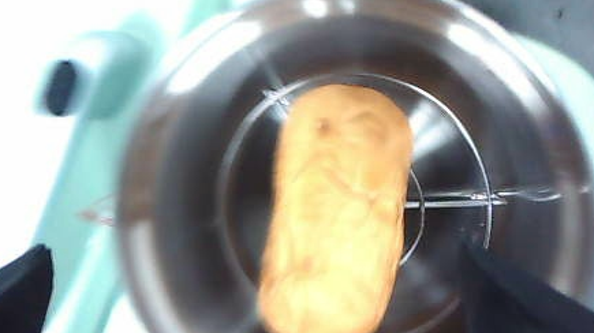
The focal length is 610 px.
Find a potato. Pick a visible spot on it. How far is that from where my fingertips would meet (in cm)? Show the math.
Where the fingertips would meet: at (259, 263), depth ≈ 12.3 cm
Potato: at (344, 150), depth ≈ 20.0 cm
Ahead = object depth - fingertip depth = 20.0 - 12.3 = 7.7 cm
Right of the fingertips ≈ 2.8 cm
Down from the fingertips ≈ -1.8 cm
Straight-line distance = sqrt(ahead^2 + right^2 + down^2) = sqrt(7.7^2 + 2.8^2 + (-1.8)^2) = 8.4 cm
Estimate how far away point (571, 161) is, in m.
0.174
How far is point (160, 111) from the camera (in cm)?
19.5
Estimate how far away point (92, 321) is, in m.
0.293
